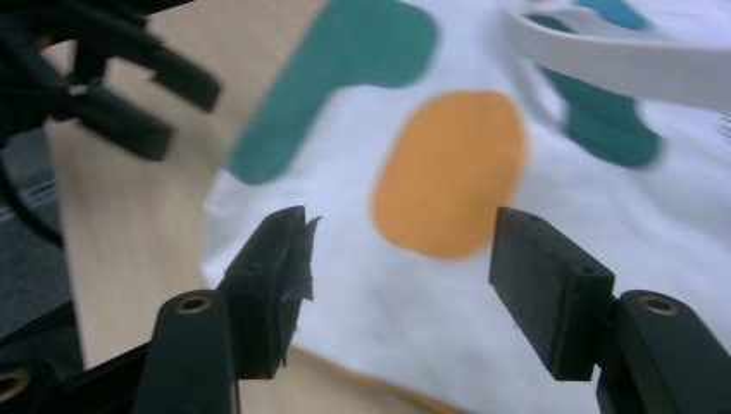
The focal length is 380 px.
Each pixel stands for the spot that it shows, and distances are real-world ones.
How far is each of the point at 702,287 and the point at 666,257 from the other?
18 millimetres

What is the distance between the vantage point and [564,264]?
0.071 m

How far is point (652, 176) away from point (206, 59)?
347 mm

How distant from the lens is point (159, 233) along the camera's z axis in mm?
224

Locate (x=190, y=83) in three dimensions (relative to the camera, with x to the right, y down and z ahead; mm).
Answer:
(-111, -78, 237)

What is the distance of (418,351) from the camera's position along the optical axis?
0.552 feet

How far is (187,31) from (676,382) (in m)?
0.430

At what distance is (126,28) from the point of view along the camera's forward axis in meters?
0.218

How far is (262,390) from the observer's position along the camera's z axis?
0.168 m

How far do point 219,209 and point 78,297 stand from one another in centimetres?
8.7

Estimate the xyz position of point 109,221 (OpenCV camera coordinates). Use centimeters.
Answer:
(-15.8, 0.9, 23.1)

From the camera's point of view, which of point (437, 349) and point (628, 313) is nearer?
point (628, 313)

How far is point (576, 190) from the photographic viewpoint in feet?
0.666

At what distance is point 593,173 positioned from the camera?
0.207m

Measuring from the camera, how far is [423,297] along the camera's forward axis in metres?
0.180

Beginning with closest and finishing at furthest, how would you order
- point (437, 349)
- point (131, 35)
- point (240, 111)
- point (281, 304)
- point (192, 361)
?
1. point (192, 361)
2. point (281, 304)
3. point (437, 349)
4. point (131, 35)
5. point (240, 111)

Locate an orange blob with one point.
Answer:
(449, 173)

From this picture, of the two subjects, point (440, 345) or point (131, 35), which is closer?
point (440, 345)
